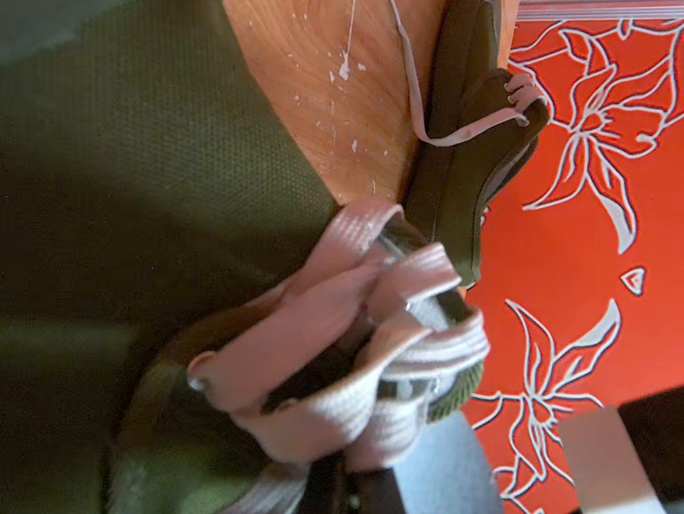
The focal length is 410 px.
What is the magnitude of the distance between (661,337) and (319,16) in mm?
735

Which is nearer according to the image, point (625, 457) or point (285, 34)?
point (625, 457)

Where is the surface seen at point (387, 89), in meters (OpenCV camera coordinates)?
(0.032, -0.109, 0.269)

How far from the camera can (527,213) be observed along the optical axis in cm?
74.3

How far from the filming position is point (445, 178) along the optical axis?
0.308 meters

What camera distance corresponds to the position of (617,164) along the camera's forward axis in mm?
679

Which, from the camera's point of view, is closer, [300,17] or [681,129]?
[300,17]

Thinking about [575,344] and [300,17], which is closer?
[300,17]

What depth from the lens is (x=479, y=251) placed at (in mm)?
311

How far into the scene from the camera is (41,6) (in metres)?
0.062

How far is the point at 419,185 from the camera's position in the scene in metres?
0.320

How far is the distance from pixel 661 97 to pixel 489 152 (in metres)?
0.587

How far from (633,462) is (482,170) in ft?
0.678

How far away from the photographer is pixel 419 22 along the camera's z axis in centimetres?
29.5

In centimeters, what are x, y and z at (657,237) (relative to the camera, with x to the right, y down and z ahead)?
(51.8, -3.2, 65.3)

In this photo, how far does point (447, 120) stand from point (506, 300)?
0.524m

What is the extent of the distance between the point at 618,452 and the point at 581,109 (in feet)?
2.417

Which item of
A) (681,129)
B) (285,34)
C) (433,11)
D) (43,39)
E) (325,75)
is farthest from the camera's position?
(681,129)

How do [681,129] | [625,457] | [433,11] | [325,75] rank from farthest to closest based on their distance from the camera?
[681,129] > [433,11] > [325,75] > [625,457]

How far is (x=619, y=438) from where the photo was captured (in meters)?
0.136

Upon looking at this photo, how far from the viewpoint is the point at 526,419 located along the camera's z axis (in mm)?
742

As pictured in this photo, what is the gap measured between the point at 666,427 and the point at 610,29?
802 mm

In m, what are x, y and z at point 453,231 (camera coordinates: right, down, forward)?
(0.084, -0.019, 0.300)
